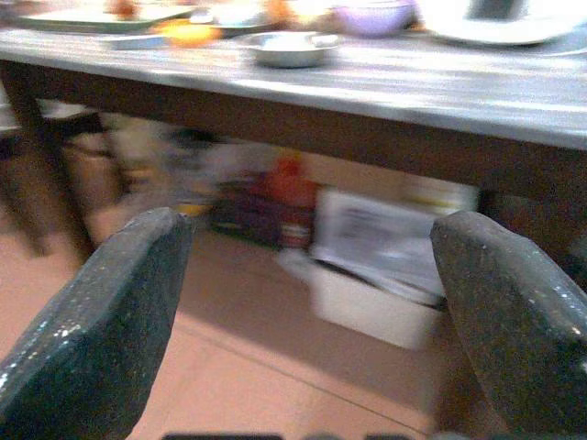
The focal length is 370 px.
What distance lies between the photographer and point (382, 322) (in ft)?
3.087

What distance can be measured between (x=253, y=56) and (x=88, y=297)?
55.6 cm

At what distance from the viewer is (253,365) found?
0.940 m

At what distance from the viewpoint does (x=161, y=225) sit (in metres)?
0.082

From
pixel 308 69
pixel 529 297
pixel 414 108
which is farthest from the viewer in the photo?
pixel 308 69

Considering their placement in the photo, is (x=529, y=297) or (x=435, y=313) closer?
(x=529, y=297)

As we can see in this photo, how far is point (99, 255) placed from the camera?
6.9 centimetres

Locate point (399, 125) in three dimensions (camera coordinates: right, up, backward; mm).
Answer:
(126, 108, -446)

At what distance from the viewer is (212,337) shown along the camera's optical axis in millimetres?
1007

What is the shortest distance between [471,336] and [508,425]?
0.058 feet

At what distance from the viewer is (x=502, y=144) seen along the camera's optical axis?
1.344ft

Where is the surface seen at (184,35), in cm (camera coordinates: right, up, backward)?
(-20.1, 32.9, -67.7)

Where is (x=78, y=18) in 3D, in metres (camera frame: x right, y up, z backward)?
(-0.486, 0.441, -0.832)

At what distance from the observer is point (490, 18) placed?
682 millimetres

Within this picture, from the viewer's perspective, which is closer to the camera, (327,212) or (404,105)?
(404,105)

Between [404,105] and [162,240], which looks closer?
[162,240]

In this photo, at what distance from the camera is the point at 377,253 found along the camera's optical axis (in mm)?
895

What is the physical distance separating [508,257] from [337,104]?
0.400 meters

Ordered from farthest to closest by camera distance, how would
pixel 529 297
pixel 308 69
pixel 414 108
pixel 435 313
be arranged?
pixel 435 313 → pixel 308 69 → pixel 414 108 → pixel 529 297

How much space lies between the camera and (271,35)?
25.20 inches

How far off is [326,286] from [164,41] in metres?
0.664

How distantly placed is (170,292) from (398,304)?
859mm
